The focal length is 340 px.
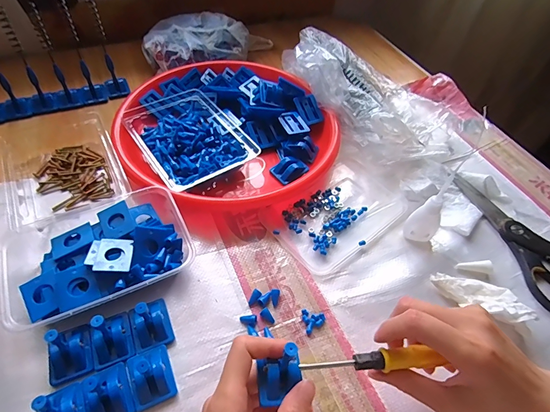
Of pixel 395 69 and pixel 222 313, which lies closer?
pixel 222 313

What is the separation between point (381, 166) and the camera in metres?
0.481

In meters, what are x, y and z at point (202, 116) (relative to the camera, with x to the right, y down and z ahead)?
(-0.105, -0.130, 0.504)

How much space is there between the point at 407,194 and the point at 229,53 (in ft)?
1.277

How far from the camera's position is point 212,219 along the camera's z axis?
0.411m

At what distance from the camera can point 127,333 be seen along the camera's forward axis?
31.2cm

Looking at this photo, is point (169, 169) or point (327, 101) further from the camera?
point (327, 101)

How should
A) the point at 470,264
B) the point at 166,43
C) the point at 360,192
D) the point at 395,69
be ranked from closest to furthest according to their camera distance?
the point at 470,264 < the point at 360,192 < the point at 166,43 < the point at 395,69

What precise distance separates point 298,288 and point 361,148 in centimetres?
23.2

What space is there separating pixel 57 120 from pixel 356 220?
1.480 feet

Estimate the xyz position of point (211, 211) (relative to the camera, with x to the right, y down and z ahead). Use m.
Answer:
(-0.077, 0.006, 0.417)

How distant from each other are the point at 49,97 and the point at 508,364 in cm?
64.1

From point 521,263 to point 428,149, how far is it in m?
0.172

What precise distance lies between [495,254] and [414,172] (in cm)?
14.0

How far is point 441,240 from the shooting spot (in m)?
0.411

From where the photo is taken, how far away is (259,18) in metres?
0.749

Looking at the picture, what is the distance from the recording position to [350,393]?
30.1 centimetres

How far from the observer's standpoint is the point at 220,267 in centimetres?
37.3

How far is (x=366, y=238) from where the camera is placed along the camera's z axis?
1.335 ft

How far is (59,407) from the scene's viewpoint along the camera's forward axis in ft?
0.875

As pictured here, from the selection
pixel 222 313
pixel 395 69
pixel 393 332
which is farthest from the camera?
pixel 395 69

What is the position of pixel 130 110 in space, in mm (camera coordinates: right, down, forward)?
(-202, -134, 482)

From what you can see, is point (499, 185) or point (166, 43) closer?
point (499, 185)
